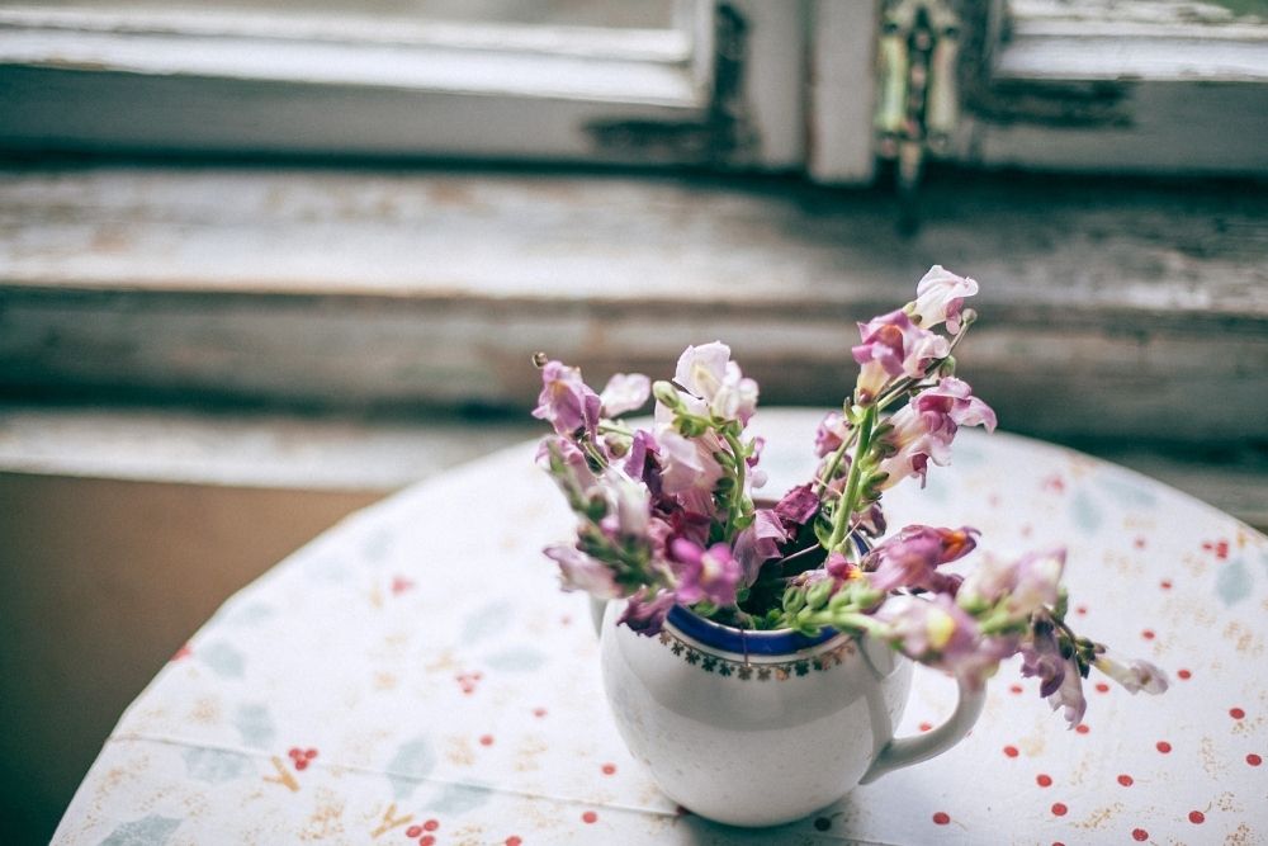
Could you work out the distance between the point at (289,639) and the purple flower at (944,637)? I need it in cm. around 33.7 centimeters
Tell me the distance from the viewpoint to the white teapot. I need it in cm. around 49.3 centimeters
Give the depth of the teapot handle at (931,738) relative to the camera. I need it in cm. around 50.8 centimeters
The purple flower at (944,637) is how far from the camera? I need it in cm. around 41.9 centimeters
